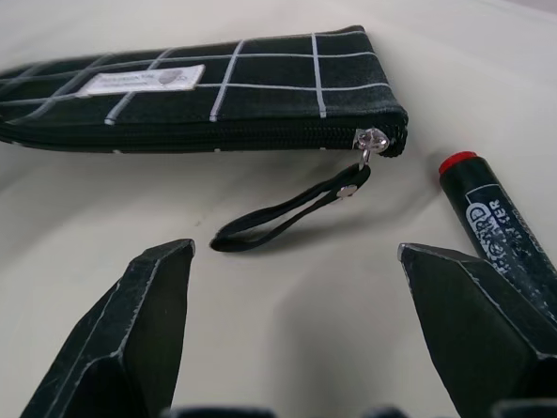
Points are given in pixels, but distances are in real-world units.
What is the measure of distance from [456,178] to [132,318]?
132mm

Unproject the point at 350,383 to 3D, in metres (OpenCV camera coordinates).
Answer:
(0.023, 0.055, 0.117)

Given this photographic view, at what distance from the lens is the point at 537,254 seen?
128 millimetres

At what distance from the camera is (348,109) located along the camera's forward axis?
0.140m

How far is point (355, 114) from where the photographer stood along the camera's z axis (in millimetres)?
137

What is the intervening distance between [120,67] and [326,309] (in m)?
0.158

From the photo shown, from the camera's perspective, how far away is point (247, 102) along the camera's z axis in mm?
148

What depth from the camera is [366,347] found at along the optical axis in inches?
4.84

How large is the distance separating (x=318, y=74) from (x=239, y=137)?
53 millimetres

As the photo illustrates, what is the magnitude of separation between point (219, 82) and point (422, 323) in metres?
0.127

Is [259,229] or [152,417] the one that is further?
[259,229]

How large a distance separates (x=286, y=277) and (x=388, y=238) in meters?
0.044

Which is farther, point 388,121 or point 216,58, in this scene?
point 216,58

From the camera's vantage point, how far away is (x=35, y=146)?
15.4 cm

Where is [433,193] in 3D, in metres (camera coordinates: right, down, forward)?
(0.065, -0.007, 0.158)

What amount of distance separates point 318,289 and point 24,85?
0.589ft

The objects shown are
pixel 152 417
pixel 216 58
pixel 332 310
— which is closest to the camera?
pixel 152 417

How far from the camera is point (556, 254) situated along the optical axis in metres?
0.140

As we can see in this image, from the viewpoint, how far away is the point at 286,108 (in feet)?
0.471

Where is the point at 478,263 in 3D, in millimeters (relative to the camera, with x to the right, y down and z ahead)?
(41, 11, 76)

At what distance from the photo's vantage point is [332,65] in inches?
6.88

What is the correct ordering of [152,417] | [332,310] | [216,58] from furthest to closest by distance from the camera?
[216,58] > [332,310] > [152,417]

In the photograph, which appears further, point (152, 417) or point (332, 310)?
point (332, 310)
